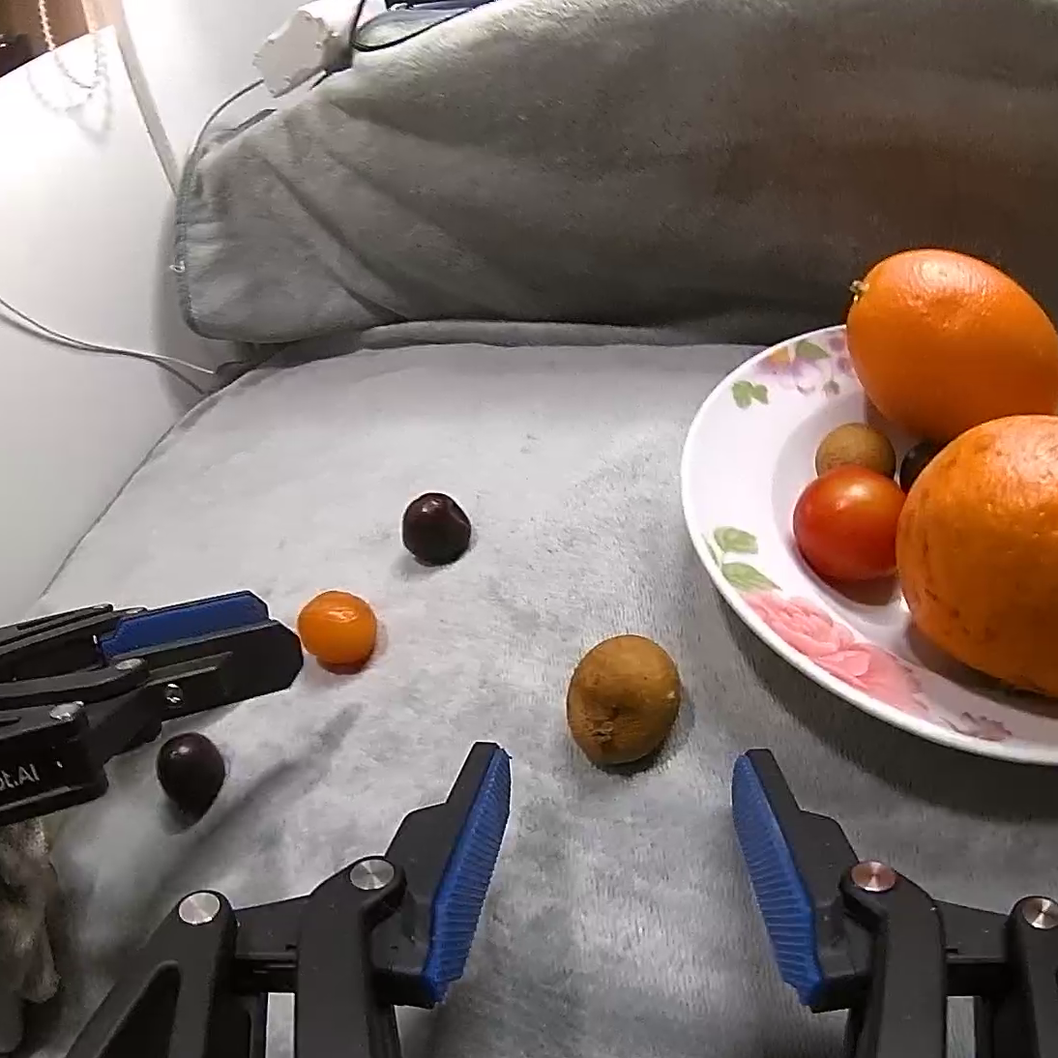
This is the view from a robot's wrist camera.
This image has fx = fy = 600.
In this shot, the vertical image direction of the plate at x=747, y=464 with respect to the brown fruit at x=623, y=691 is up.
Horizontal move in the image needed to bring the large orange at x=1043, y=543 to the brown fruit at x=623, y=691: left.
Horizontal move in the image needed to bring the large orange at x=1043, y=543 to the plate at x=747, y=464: left.
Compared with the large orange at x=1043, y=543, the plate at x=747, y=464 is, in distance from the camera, farther.
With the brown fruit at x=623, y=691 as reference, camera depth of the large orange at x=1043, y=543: closer.
